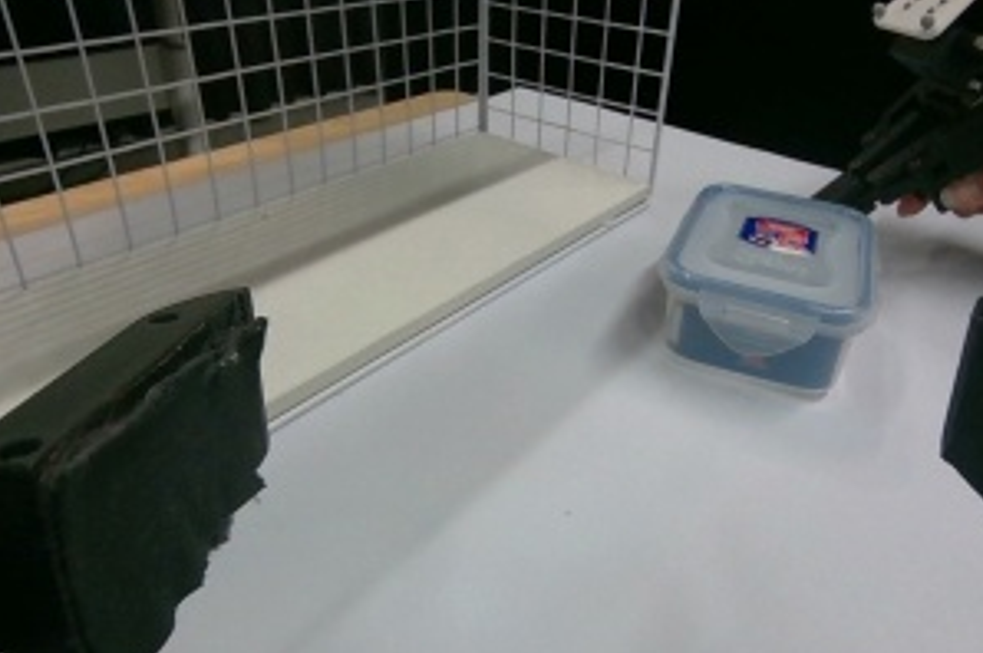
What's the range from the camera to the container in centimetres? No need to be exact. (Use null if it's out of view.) 33 cm
